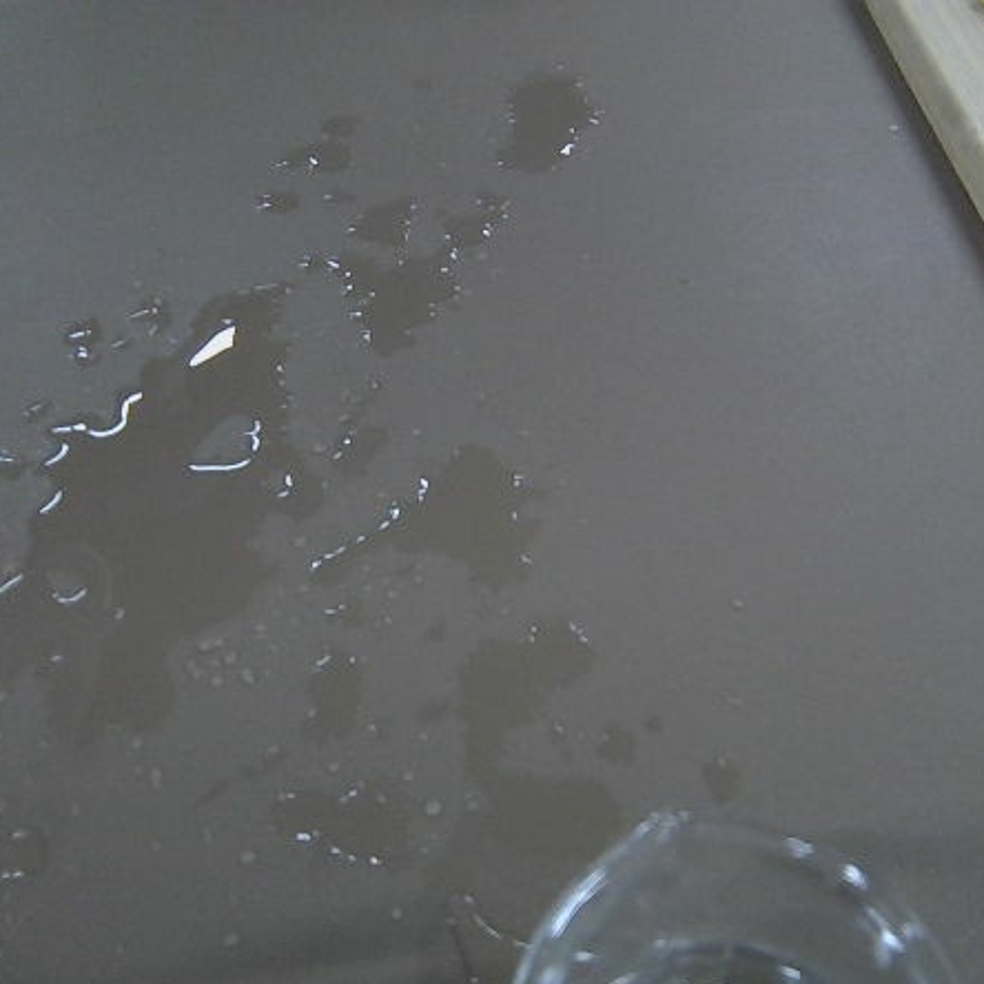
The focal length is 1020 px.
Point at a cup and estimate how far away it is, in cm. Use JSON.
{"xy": [719, 940], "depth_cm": 16.3}
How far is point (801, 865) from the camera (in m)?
0.184
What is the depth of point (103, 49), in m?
0.379
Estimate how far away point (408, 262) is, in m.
0.312
